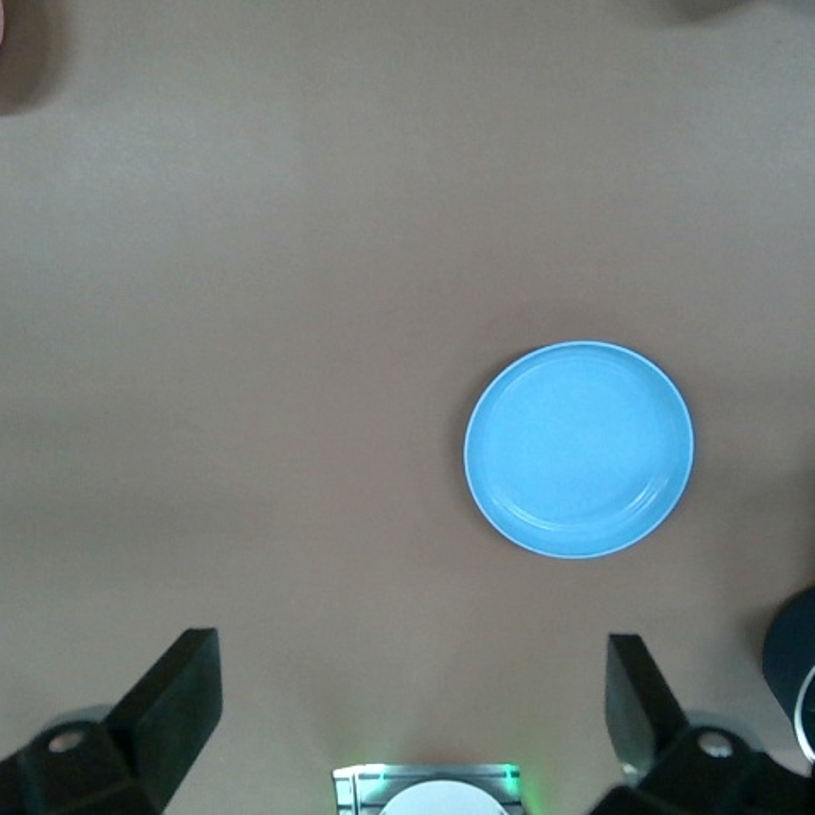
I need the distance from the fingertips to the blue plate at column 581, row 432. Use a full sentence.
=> Distance from the claw tips to the blue plate is estimated at 43.7 cm.
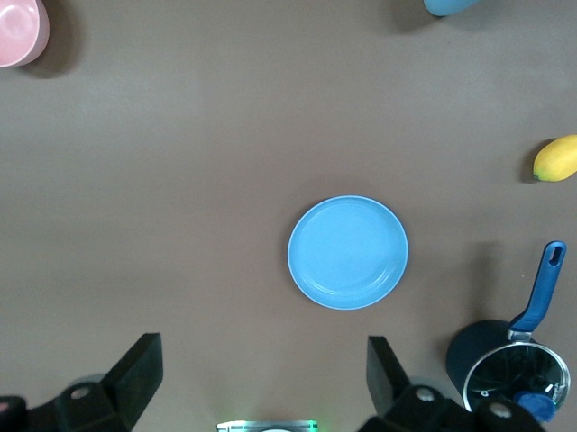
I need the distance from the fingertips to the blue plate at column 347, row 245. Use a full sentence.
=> Distance from the claw tips to the blue plate at column 347, row 245 is estimated at 44.0 cm.
